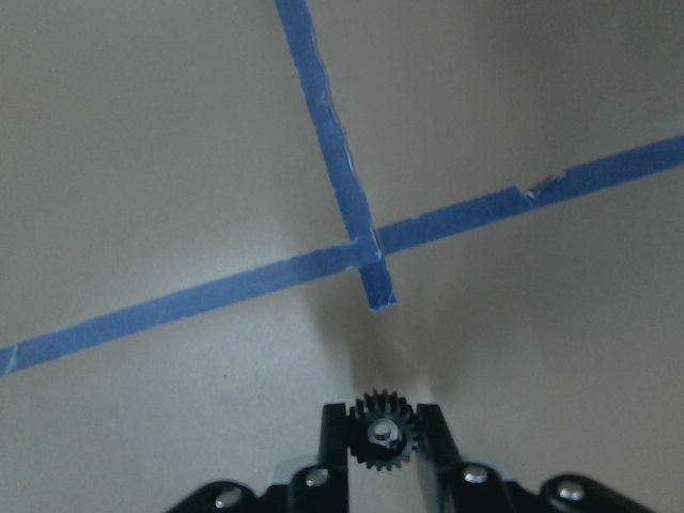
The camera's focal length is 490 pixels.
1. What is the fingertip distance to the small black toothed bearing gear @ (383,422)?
12 mm.
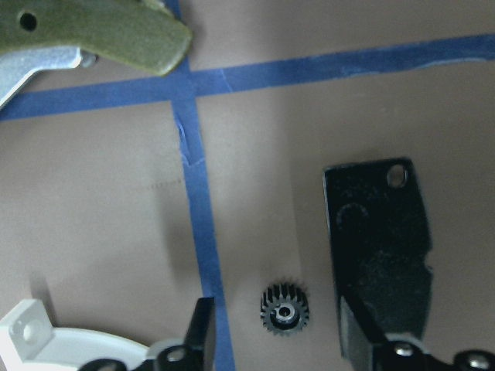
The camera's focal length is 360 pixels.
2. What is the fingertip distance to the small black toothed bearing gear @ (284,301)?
14 mm.
